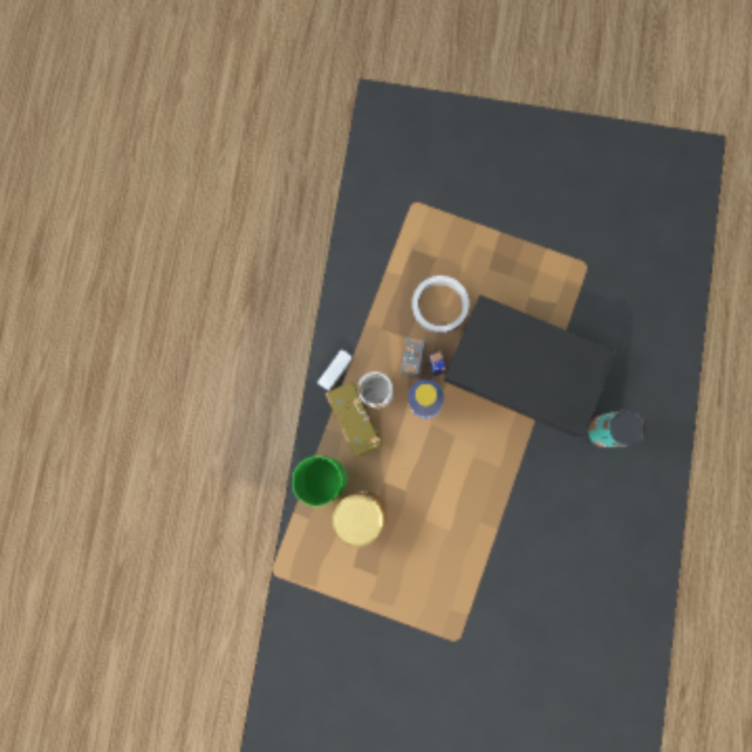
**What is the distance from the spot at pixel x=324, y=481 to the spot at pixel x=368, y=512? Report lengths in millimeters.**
137 mm

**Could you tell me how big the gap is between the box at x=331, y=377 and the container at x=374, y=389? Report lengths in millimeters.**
39 mm

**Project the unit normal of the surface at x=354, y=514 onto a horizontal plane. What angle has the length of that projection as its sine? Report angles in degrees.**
0°

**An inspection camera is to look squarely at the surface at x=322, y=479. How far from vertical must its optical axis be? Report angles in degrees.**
0°

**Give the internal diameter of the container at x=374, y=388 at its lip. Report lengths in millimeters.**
47 mm

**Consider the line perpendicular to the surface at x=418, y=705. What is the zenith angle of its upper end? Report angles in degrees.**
0°

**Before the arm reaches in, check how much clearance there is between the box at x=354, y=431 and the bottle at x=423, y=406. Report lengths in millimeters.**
66 mm

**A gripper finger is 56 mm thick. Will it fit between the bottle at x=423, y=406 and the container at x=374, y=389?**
No

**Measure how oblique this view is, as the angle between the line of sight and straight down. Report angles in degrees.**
8°

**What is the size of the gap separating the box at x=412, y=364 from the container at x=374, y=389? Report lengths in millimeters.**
23 mm

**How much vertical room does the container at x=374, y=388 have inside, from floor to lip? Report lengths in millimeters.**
53 mm

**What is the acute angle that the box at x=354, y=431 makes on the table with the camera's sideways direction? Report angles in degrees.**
65°

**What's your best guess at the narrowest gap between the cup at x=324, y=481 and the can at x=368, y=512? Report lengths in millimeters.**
10 mm

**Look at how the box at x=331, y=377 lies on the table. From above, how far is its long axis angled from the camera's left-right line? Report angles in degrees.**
54°

